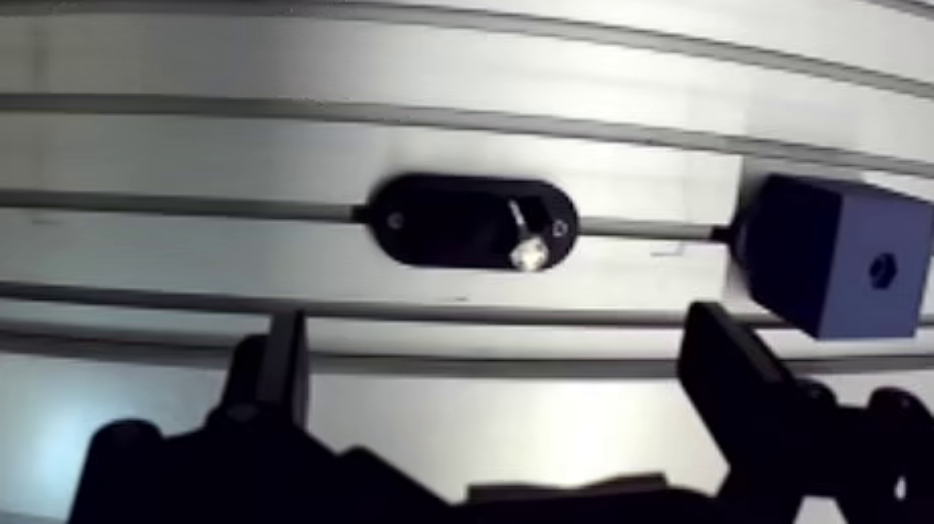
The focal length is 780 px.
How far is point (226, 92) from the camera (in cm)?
37.0
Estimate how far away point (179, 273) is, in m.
0.39
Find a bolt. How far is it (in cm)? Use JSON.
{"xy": [528, 254], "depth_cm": 36.9}
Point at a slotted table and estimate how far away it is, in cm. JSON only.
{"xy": [216, 49], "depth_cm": 36.5}
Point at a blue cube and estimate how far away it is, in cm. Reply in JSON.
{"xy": [835, 254], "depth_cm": 33.1}
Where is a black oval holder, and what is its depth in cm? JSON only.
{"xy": [474, 220], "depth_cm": 37.5}
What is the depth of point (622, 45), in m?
0.38
